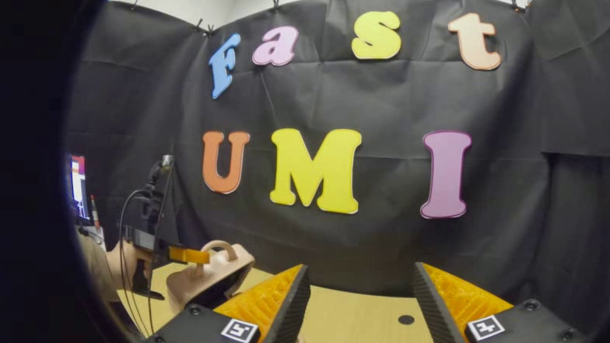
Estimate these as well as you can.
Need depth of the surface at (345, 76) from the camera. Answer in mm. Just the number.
872
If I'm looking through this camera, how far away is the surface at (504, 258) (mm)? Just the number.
634
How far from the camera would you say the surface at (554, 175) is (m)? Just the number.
0.594
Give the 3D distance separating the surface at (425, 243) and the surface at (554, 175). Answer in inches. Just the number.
22.9
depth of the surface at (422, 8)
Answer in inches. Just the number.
29.8
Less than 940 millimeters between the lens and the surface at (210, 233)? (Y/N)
N
